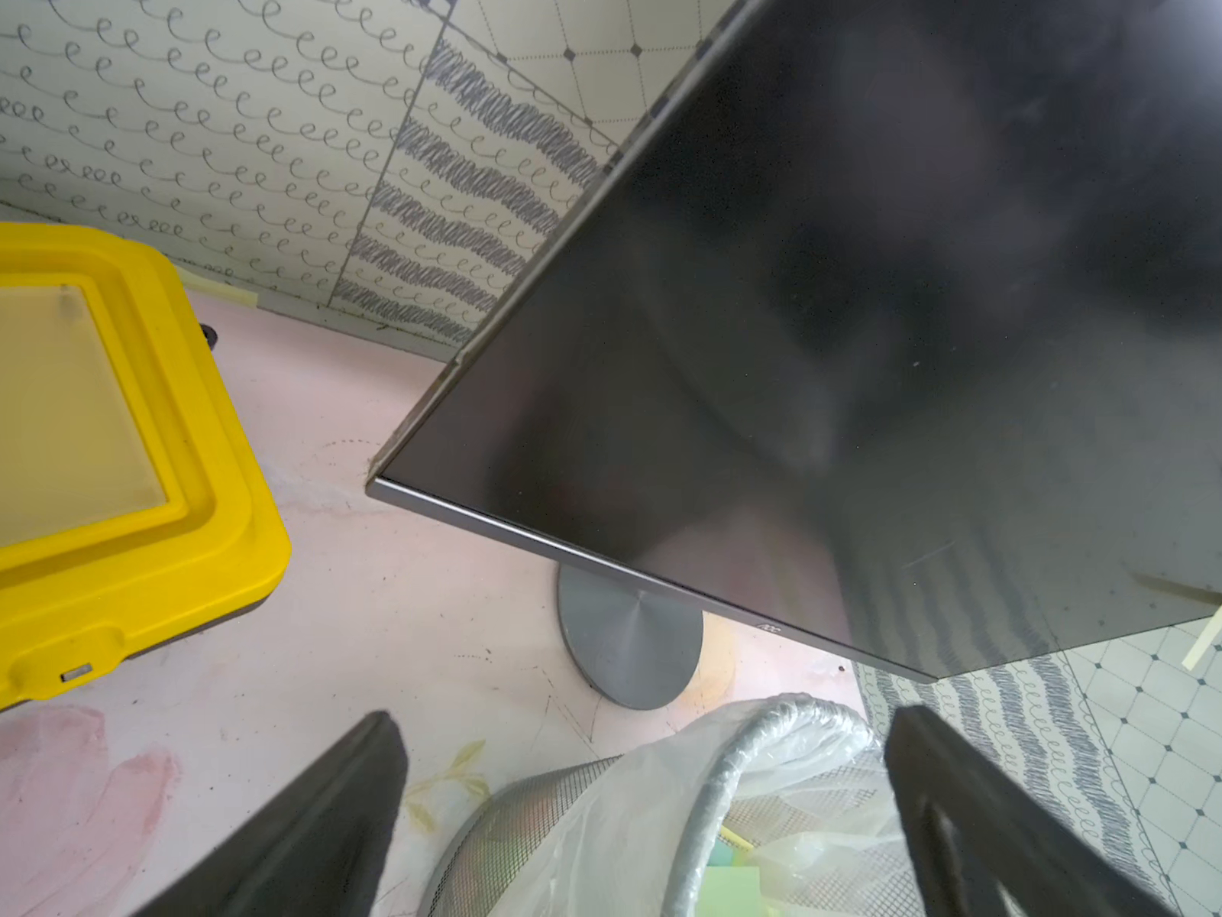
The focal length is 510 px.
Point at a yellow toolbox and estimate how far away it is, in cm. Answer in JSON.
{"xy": [104, 529], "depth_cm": 18.5}
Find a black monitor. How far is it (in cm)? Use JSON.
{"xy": [929, 374], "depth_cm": 19.5}
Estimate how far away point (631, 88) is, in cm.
36.1
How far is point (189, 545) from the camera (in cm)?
19.8
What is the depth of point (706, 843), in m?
0.191
